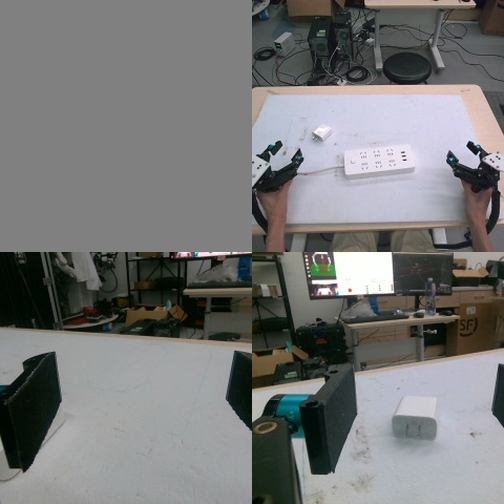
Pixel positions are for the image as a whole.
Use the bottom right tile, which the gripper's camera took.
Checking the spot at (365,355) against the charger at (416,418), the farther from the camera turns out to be the spot at (365,355).
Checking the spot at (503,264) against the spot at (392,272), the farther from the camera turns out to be the spot at (503,264).
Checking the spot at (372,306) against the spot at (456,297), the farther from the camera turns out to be the spot at (456,297).
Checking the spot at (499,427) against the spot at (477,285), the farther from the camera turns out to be the spot at (477,285).
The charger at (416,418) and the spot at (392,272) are 1.8 metres apart.
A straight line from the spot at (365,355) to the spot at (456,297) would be 1.4 metres long.
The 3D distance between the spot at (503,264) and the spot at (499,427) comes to 3.4 metres.
